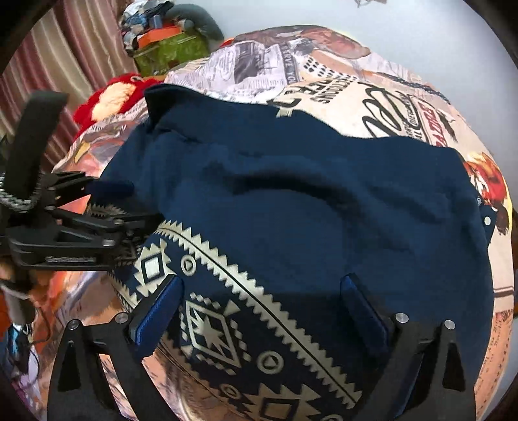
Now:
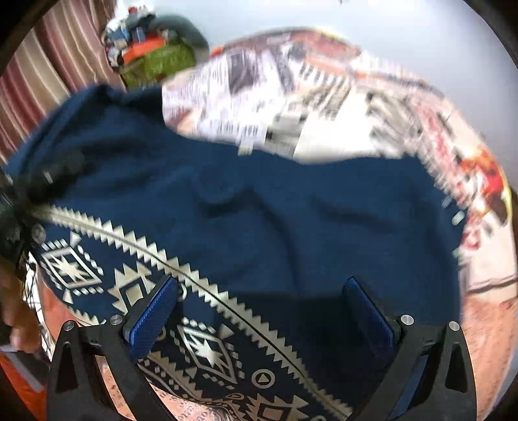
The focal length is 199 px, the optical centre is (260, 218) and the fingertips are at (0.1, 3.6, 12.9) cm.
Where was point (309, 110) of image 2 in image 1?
[303, 96]
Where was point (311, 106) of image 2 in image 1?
[308, 92]
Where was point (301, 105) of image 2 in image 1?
[298, 91]
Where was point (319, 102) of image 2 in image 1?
[316, 89]
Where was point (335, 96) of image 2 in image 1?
[334, 86]
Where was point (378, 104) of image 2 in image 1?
[377, 98]
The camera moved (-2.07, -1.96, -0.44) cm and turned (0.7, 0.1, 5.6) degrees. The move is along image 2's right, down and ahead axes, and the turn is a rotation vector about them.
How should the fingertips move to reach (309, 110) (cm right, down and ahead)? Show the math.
Same point in image 1: (303, 96)
Lens distortion: significant, but it mostly cancels in the depth
Corrected for the turn = (303, 96) rotated by (-0.7, -0.1, -5.6) degrees = (290, 96)
Shift in x = 290 - 309 = -19 px
Pixels from centre = 290 - 260 = 30 px
Depth = (focal length × move right - pixels from centre × move ahead) / shift = (199 × (-2.07) - 30 × (-0.44)) / (-19) = (-411.93 - (-13.2)) / (-19) = -398.73 / (-19) = 21.0 cm
Right of the camera ≈ 5.9 cm
Down from the camera ≈ -13.0 cm
From the fingertips = (right, down, depth) - fingertips = (5.9, -13.0, 21.0) - (0.1, 3.6, 12.9) = (5.8, -16.6, 8.1) cm
Between the fingers? no
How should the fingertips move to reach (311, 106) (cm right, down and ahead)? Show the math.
Same point in image 1: (308, 92)
Lens distortion: too large to triangulate
Estimated depth ≈ 21.5 cm
Right of the camera ≈ 6.4 cm
Down from the camera ≈ -14.2 cm
From the fingertips = (right, down, depth) - fingertips = (6.4, -14.2, 21.5) - (0.1, 3.6, 12.9) = (6.3, -17.8, 8.6) cm
Between the fingers? no
